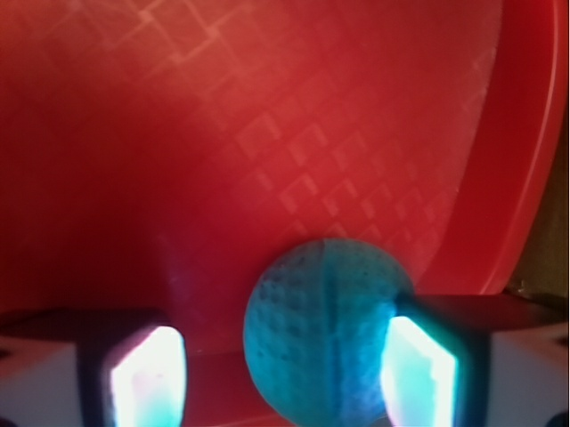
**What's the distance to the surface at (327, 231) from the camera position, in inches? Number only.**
3.4

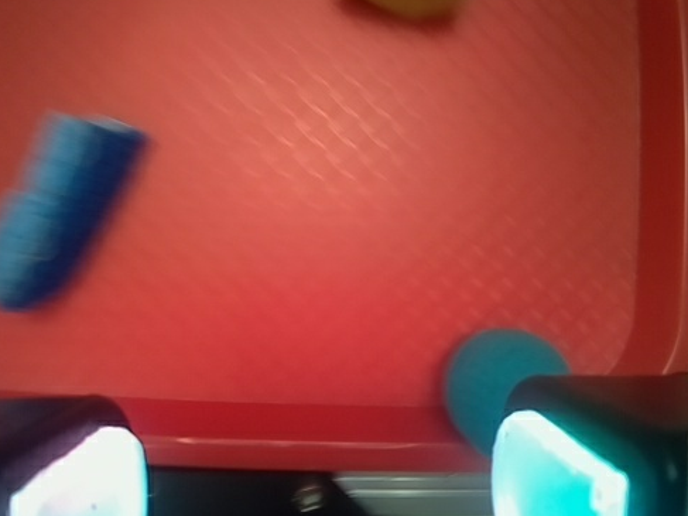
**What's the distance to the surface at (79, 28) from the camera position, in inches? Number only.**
6.4

